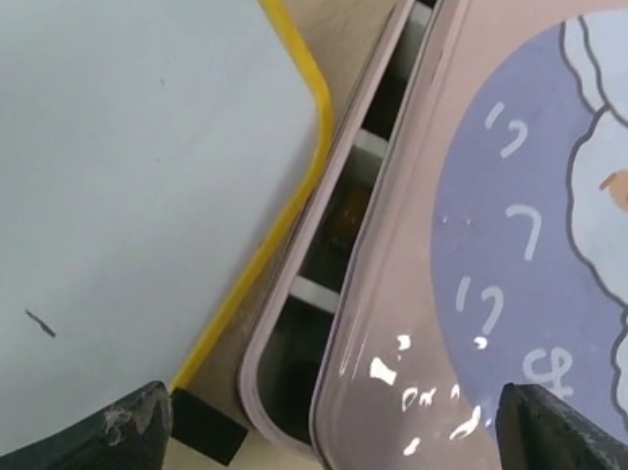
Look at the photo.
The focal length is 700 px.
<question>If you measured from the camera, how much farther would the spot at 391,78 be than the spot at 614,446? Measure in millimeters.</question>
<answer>around 109 millimetres</answer>
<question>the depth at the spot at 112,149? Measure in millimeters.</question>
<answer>around 167 millimetres</answer>
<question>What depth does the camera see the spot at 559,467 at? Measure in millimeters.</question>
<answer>around 111 millimetres</answer>
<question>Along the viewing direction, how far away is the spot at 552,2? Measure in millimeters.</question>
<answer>around 206 millimetres</answer>
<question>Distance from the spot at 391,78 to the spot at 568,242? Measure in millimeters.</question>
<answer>around 72 millimetres</answer>
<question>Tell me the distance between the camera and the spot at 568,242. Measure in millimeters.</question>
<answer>around 195 millimetres</answer>
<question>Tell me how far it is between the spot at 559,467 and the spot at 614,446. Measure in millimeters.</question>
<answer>around 11 millimetres</answer>
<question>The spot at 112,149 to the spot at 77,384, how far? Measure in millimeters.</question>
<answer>around 59 millimetres</answer>
